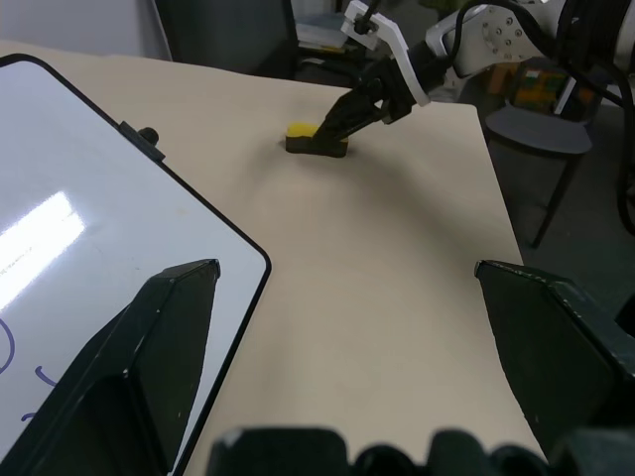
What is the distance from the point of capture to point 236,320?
0.245 m

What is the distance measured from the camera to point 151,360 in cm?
6.3

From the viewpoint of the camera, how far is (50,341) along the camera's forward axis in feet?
0.543

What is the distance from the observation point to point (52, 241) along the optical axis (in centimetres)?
18.5

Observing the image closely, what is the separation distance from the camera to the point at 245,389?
0.725 feet

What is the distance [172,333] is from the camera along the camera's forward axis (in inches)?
2.79

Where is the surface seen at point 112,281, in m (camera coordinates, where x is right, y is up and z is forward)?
(-0.103, -0.021, 0.196)

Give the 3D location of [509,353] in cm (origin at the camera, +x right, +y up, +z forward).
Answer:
(4.3, -2.6, 8.7)

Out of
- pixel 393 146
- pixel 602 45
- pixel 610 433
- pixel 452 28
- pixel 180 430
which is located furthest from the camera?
pixel 393 146

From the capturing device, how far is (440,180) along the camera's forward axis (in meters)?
0.409

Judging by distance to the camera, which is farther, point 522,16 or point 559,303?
point 522,16

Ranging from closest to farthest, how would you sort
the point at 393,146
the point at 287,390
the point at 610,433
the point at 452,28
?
1. the point at 610,433
2. the point at 287,390
3. the point at 452,28
4. the point at 393,146

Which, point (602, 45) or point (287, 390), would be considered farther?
point (602, 45)

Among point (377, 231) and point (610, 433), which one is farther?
point (377, 231)

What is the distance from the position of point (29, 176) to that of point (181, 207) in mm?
81

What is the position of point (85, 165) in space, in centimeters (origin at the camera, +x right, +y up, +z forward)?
(-12.9, 4.2, 21.6)

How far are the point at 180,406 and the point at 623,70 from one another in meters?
0.360

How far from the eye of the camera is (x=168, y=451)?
0.069 m

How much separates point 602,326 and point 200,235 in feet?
0.726

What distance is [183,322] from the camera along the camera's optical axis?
7.7 centimetres

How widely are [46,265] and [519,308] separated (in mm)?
194

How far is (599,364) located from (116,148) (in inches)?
9.94
